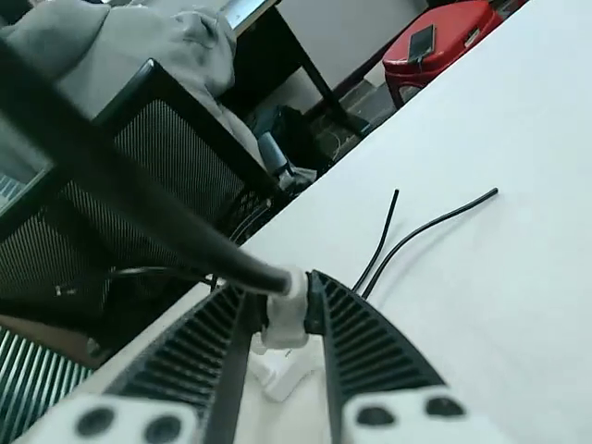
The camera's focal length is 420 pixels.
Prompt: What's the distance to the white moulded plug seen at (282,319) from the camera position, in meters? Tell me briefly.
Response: The white moulded plug seen at (282,319) sits 0.125m from the camera.

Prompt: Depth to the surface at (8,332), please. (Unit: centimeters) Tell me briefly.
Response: From the lens, the surface at (8,332) is about 106.5cm away.

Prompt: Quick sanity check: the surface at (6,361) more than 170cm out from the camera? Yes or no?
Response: no

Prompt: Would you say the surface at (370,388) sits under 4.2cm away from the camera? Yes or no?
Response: no

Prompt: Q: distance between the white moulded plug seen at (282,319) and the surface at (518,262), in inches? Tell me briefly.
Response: Between the white moulded plug seen at (282,319) and the surface at (518,262), the distance is 7.6in.

